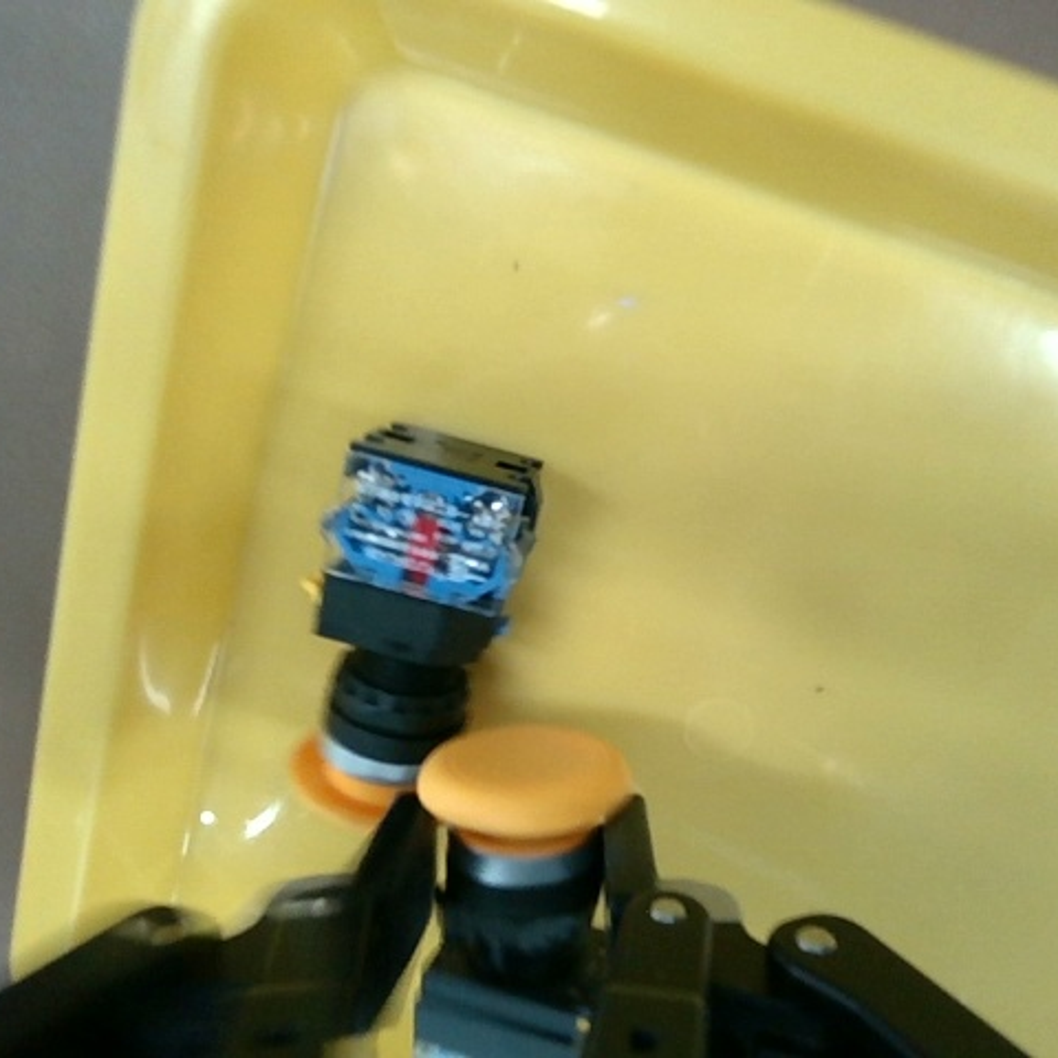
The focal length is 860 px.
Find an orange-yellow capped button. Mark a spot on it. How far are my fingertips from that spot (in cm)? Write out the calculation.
Where the fingertips would meet: pixel (520, 843), depth: about 16.4 cm
Orange-yellow capped button: pixel (523, 790), depth: about 14.4 cm
Forward = object depth - fingertip depth = 14.4 - 16.4 = -2.0 cm
Right of the fingertips: about 0.2 cm
Down from the fingertips: about -1.6 cm
Distance = sqrt(forward^2 + right^2 + down^2) = sqrt((-2.0)^2 + 0.2^2 + (-1.6)^2) = 2.6 cm
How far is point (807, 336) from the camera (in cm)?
16.7
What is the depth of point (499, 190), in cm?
16.3
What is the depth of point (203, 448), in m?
0.167
